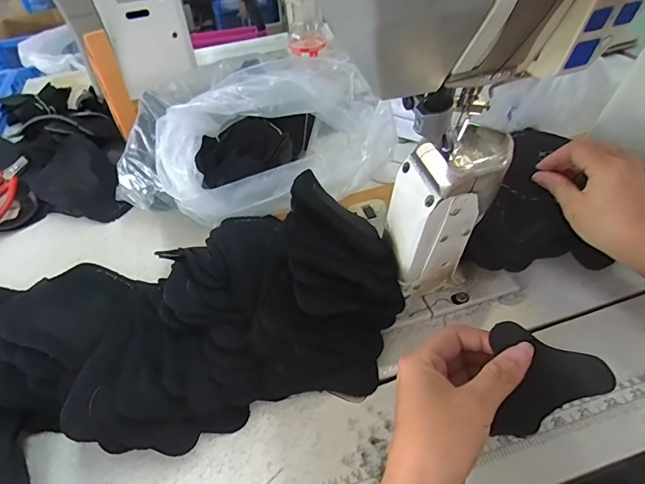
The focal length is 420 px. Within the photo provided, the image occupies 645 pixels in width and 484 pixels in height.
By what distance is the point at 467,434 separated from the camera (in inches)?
9.31

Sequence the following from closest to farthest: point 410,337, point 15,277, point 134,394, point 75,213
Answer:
point 134,394 < point 410,337 < point 15,277 < point 75,213

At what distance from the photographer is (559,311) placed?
0.449 meters

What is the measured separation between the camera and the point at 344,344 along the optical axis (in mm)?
373

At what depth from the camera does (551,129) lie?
25.64 inches

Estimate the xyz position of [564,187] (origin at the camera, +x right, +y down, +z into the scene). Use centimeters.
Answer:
(22.9, -5.2, 41.3)

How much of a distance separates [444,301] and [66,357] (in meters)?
0.350

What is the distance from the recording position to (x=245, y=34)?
1.209 m

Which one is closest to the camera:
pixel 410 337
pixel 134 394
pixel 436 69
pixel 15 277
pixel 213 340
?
pixel 436 69

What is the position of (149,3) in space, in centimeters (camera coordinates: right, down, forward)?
(-30.8, -42.4, 72.0)

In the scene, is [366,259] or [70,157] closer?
[366,259]

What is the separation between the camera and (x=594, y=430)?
354mm

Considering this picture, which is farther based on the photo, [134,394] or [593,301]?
[593,301]

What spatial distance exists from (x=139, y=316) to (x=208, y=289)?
0.064 m

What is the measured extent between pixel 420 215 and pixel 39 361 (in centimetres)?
32.8

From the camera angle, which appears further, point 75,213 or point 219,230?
point 75,213

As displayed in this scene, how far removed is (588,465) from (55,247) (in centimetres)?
61.1

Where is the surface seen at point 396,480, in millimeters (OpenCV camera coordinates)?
(41, 135, 239)

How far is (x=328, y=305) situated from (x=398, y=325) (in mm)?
94

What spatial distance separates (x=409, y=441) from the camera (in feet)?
0.798

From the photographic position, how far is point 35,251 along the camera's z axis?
516 mm

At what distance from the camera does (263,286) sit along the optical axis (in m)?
0.359

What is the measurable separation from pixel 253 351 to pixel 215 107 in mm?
289
